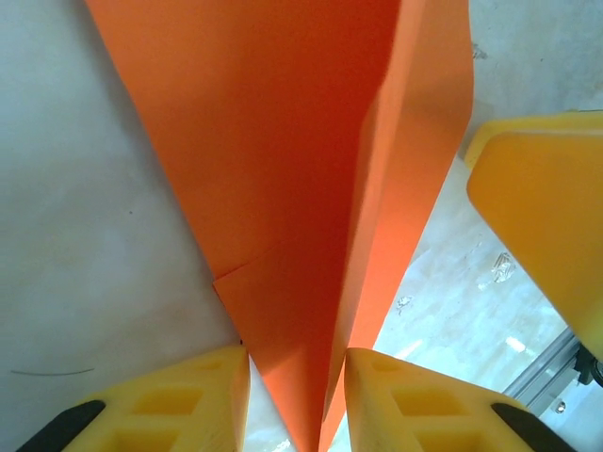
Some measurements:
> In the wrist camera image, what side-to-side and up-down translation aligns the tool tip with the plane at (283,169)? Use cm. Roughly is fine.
0cm left; 5cm up
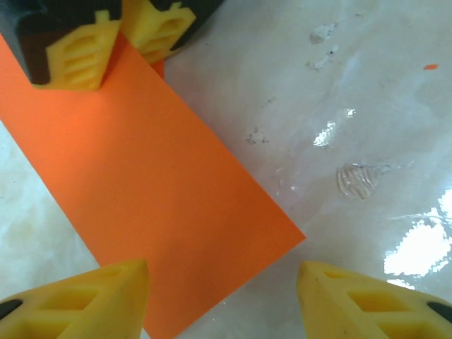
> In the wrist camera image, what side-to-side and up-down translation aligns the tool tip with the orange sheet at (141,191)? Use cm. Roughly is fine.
3cm left; 2cm up
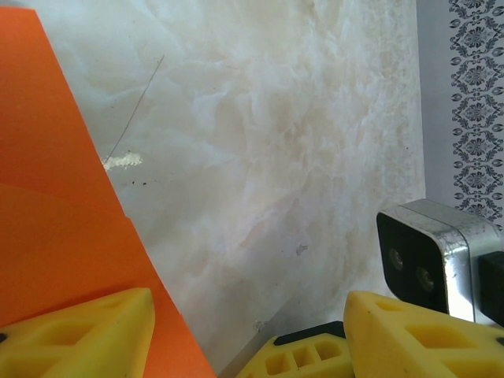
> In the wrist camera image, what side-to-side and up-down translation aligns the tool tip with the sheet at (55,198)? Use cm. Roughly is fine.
5cm left; 3cm up
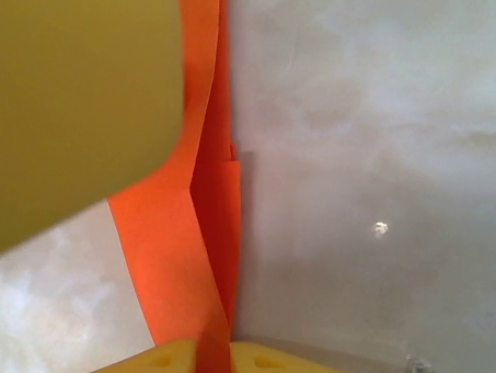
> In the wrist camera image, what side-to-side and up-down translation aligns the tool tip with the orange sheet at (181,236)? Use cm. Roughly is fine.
1cm left; 2cm up
